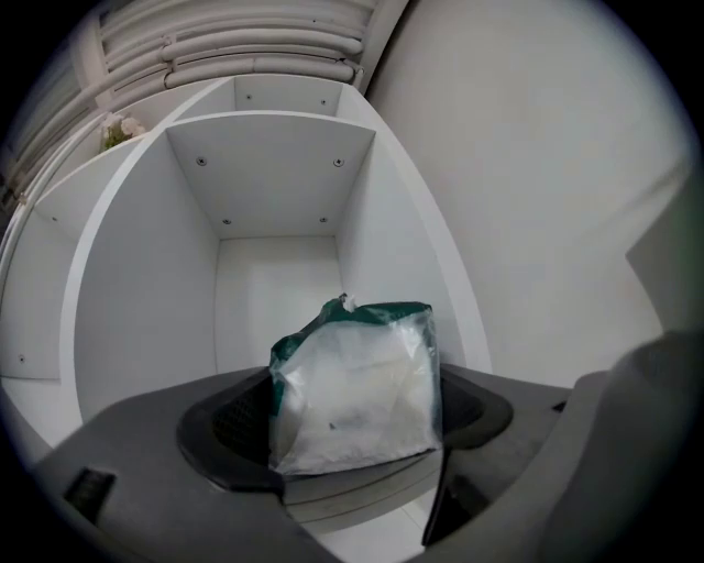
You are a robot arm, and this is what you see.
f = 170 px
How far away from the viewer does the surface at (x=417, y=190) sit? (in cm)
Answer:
around 14.3cm
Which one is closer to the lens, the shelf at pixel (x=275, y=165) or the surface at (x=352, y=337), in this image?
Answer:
the surface at (x=352, y=337)
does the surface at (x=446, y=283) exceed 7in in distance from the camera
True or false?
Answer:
false
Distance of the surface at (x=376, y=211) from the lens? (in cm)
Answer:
around 19.5cm
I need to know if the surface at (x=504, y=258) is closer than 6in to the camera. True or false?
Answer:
false
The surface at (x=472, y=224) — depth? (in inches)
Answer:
around 15.1in
